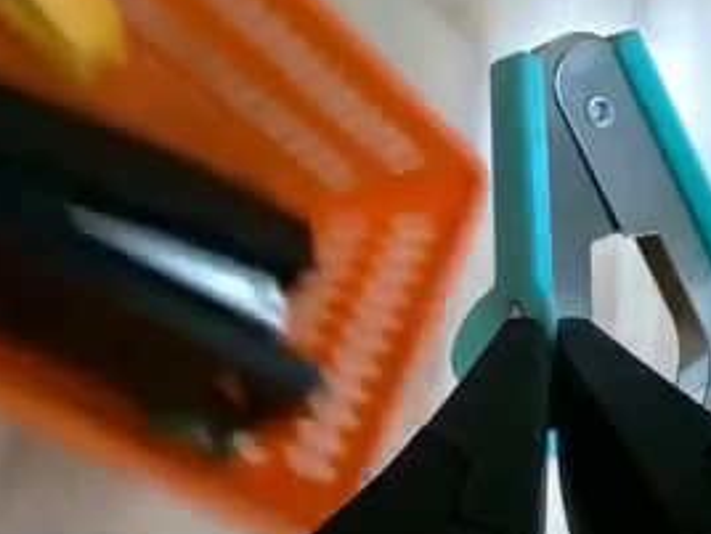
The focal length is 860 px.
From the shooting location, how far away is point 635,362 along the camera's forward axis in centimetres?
9.0

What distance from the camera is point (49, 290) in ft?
0.603

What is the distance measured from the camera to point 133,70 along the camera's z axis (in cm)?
23.4

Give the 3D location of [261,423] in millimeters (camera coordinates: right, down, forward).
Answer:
(-21, 36, 211)

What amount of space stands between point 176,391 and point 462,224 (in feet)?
0.278

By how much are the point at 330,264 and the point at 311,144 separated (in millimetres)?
35

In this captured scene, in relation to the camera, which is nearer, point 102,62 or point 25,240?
point 25,240

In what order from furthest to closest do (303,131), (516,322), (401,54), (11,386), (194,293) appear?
(401,54)
(303,131)
(194,293)
(11,386)
(516,322)

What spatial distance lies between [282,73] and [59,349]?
0.286 feet

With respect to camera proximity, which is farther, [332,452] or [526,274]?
[332,452]

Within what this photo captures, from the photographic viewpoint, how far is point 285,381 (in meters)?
0.203

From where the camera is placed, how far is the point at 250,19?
8.50 inches

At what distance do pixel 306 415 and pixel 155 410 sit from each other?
0.112ft

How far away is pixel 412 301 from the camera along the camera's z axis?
0.228 m

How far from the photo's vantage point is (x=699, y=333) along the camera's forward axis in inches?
4.83

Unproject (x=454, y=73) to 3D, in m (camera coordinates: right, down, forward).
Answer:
(0.037, -0.071, 0.315)

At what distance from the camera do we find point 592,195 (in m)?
0.118
